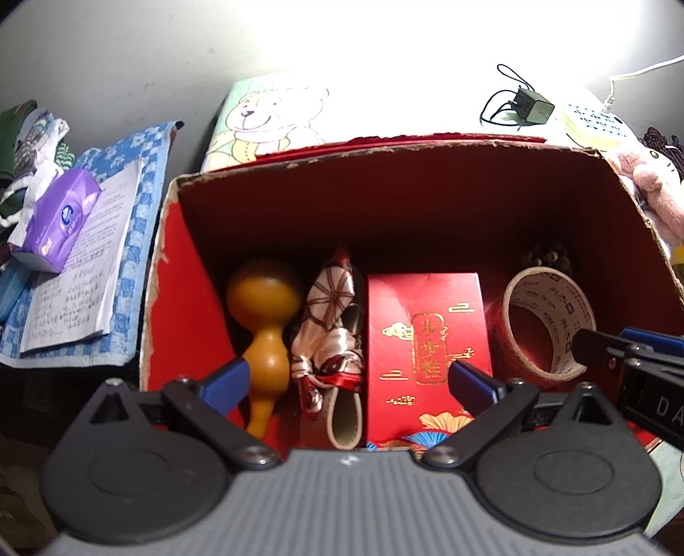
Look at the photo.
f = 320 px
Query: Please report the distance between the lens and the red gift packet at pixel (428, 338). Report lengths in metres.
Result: That's 0.197 metres.
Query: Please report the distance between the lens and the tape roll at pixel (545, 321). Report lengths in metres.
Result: That's 0.239 metres.
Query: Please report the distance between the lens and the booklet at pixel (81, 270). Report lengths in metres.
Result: That's 0.301 metres.
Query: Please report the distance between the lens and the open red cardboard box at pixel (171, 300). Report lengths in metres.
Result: That's 0.138 metres.
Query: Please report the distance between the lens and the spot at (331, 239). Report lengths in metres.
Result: That's 0.219 metres.
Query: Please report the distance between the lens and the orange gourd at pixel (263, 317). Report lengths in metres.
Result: That's 0.206 metres.
